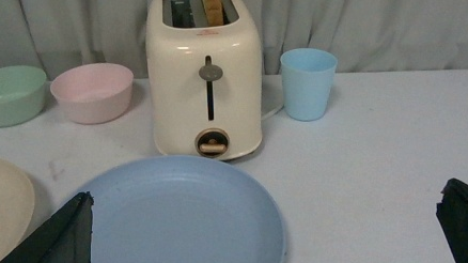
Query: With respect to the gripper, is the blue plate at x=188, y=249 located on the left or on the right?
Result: left
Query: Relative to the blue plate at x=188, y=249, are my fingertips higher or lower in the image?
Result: higher
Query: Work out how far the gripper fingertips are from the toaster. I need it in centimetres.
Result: 34.1
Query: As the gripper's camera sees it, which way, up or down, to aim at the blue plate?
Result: down
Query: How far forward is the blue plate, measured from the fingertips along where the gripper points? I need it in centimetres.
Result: 20.2
